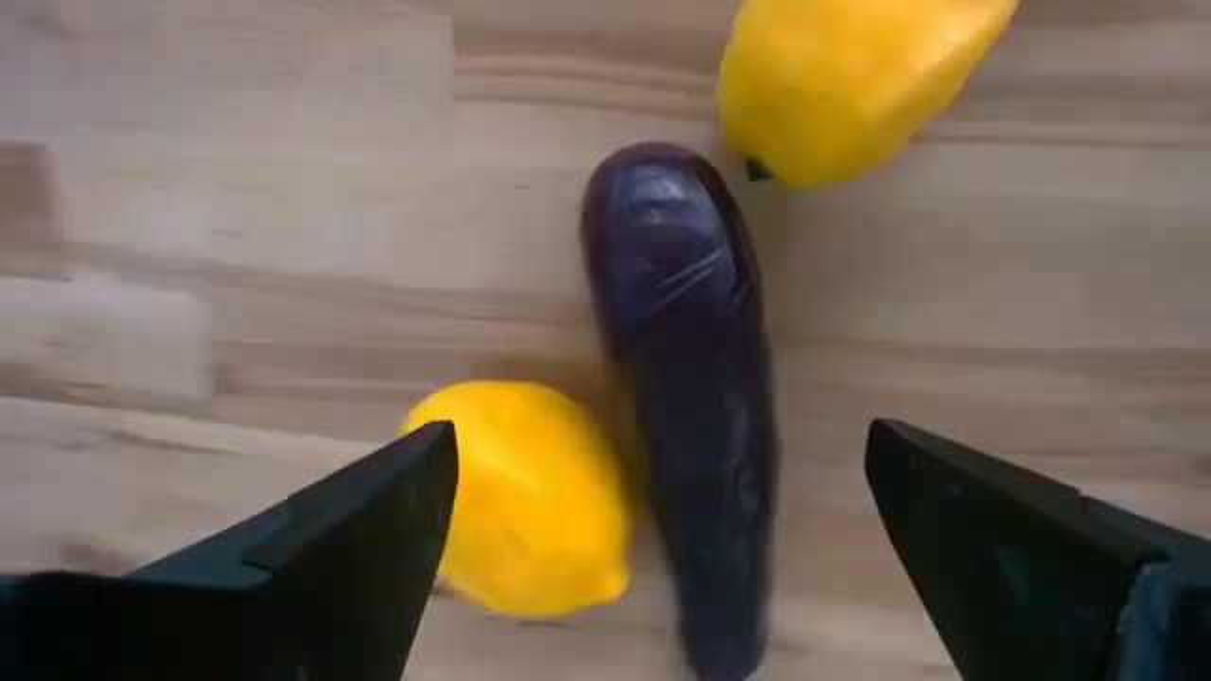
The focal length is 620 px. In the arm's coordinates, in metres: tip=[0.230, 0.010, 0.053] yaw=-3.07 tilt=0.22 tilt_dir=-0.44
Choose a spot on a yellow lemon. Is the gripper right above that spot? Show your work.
Yellow lemon: pixel (540, 523)
Spot straight below the gripper: (692, 386)
Offset right in the picture ≈ -0.034 m
Offset up in the picture ≈ -0.034 m
Picture right, in the arm's axes = (cos(yaw), sin(yaw)) = (cos(-3.07), sin(-3.07)) = (-0.997, -0.072)
Picture up, in the arm's axes = (-sin(yaw), cos(yaw)) = (0.072, -0.997)
Move = offset right × picture right + offset up × picture up = -0.034 × (-0.997, -0.072) + (-0.034) × (0.072, -0.997) = (0.031, 0.036) m
Goal = tip + move = (0.230, 0.010) + (0.031, 0.036) = (0.261, 0.046) m
Length of the move = √(0.031² + 0.036²) = 0.048 m
Lined up (within 0.02 m)? 0.048 ≥ 0.02, so no
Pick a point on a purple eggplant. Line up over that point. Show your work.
Purple eggplant: pixel (670, 265)
Spot straight below the gripper: (692, 386)
Offset right in the picture ≈ -0.006 m
Offset up in the picture ≈ 0.028 m
Picture right, in the arm's axes = (cos(yaw), sin(yaw)) = (cos(-3.07), sin(-3.07)) = (-0.997, -0.072)
Picture up, in the arm's axes = (-sin(yaw), cos(yaw)) = (0.072, -0.997)
Move = offset right × picture right + offset up × picture up = -0.006 × (-0.997, -0.072) + 0.028 × (0.072, -0.997) = (0.008, -0.027) m
Goal = tip + move = (0.230, 0.010) + (0.008, -0.027) = (0.238, -0.017) m
Length of the move = √(0.008² + (-0.027)²) = 0.028 m
Already lined up (within 0.02 m)? 0.028 ≥ 0.02, so no
